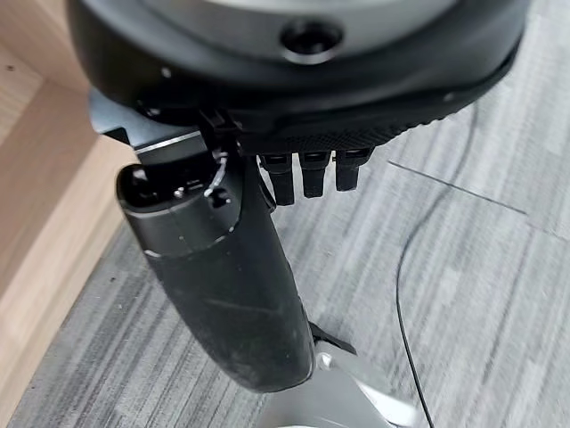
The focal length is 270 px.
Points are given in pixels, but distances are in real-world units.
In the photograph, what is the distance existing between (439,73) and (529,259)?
698 mm

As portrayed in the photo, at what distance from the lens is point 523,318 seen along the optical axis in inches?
20.81

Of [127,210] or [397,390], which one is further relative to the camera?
[397,390]

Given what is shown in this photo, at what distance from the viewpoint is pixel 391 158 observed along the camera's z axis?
618mm

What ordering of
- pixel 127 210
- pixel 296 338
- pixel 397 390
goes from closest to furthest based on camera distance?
1. pixel 127 210
2. pixel 296 338
3. pixel 397 390

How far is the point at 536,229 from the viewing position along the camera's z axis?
22.08 inches

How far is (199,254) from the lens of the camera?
0.069m

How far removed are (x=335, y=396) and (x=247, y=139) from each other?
0.827ft

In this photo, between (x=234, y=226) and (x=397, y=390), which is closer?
(x=234, y=226)

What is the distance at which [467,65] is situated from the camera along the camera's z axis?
0.046m

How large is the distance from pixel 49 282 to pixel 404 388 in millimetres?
730

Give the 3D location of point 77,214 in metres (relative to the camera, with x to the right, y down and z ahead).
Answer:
(-0.428, -0.018, 0.564)

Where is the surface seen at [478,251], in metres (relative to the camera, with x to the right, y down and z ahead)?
(0.403, 0.058, 0.562)

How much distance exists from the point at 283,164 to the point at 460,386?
24.46 inches

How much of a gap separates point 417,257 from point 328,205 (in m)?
0.215

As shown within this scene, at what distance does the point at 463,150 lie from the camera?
607 mm

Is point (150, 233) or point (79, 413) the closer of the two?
point (150, 233)

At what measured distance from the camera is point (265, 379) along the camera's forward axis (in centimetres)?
10.5

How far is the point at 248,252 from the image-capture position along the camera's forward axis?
7.5cm

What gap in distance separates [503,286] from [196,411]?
663 millimetres

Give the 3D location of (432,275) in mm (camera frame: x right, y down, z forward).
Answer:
(305, 109, 558)

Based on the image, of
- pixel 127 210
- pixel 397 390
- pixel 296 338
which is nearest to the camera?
pixel 127 210

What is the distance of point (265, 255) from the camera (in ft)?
0.262
